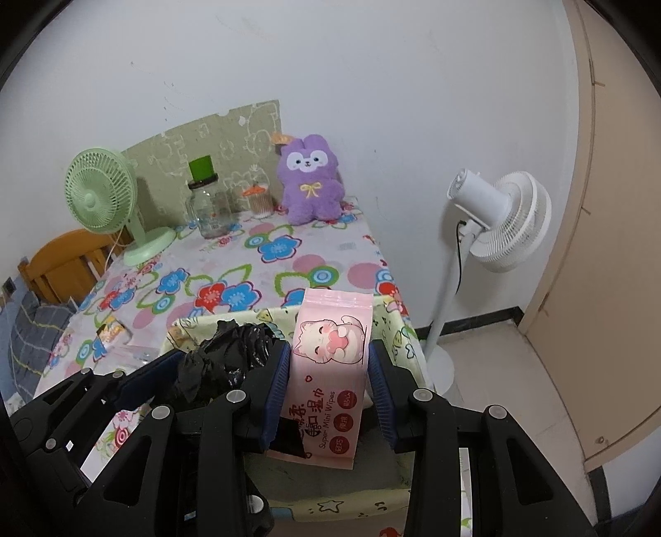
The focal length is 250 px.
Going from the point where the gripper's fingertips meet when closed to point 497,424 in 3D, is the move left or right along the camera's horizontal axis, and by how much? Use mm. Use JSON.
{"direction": "right", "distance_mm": 51}

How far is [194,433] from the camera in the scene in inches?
2.44

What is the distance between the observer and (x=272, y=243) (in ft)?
1.587

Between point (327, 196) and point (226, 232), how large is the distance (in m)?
0.245

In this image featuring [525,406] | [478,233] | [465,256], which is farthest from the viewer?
[525,406]

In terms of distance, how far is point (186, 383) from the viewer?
0.104m

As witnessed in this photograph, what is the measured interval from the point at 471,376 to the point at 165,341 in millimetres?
1137

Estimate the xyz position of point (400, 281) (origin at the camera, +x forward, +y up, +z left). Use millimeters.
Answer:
(856, 7, -247)

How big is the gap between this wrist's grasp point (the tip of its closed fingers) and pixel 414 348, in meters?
0.064

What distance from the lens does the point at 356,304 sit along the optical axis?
0.135 meters

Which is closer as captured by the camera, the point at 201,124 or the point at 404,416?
the point at 404,416

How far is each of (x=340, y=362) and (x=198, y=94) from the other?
2.223 feet

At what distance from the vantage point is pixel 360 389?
0.108 metres

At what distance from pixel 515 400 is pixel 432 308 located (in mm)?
588

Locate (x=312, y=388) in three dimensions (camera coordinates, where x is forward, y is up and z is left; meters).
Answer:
(0.109, -0.048, 0.007)

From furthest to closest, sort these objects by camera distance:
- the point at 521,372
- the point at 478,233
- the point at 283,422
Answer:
the point at 521,372
the point at 478,233
the point at 283,422

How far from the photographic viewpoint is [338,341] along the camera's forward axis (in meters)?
0.120

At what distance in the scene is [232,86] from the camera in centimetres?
44.0

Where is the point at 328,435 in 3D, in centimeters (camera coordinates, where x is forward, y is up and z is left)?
(9.9, -6.8, 0.0)

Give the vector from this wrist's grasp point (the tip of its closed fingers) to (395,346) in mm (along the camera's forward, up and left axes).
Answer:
(43, -8, -46)

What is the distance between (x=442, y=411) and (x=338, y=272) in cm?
32.9

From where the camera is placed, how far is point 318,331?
4.92 inches

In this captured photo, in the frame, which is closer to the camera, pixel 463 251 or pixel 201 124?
pixel 201 124

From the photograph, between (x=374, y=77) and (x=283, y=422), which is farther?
(x=374, y=77)

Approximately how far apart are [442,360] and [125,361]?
1.062m

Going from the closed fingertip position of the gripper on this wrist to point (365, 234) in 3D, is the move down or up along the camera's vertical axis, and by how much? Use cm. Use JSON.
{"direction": "up", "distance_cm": 12.8}

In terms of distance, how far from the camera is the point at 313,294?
14.0 centimetres
